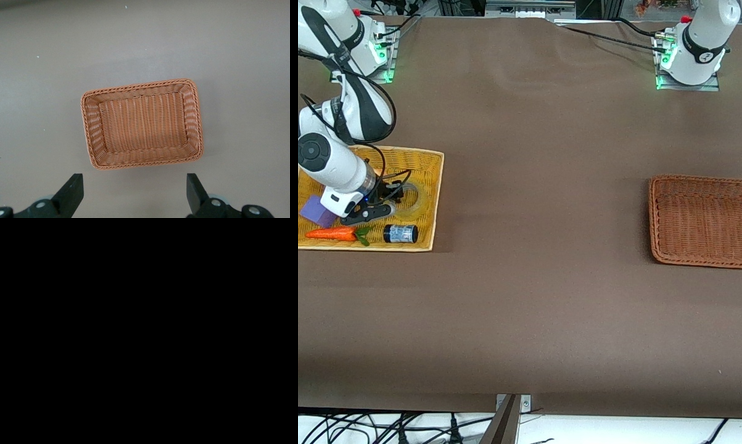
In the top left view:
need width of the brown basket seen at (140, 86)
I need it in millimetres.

about 241 millimetres

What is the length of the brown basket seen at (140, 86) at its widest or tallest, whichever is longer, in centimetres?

about 34.4 centimetres

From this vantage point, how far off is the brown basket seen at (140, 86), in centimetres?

about 50.7 centimetres

